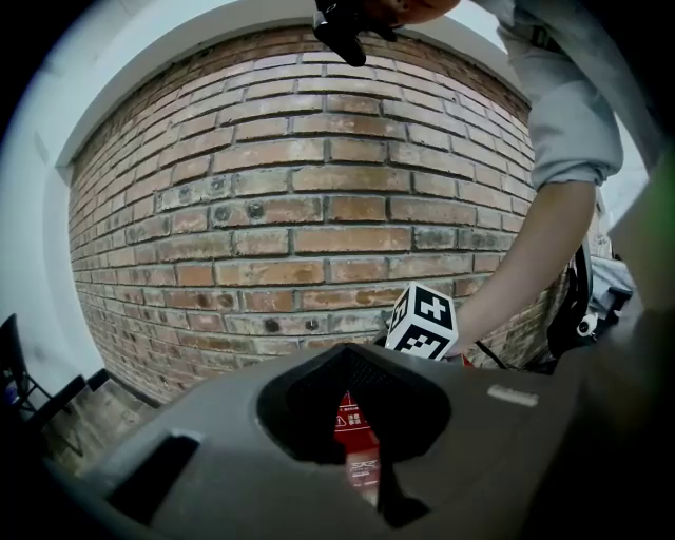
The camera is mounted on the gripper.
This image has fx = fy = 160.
Give me the range from the camera to the surface at (280, 275).

30.4 centimeters.

If I drew a straight line from the surface at (236, 261) to the surface at (280, 275), how long would it be?

9.7 centimeters.

What is the distance between the camera and the surface at (264, 323)?

32.0 centimeters.

How far is the surface at (281, 214) from where the picture was taken?

28.2 centimeters.

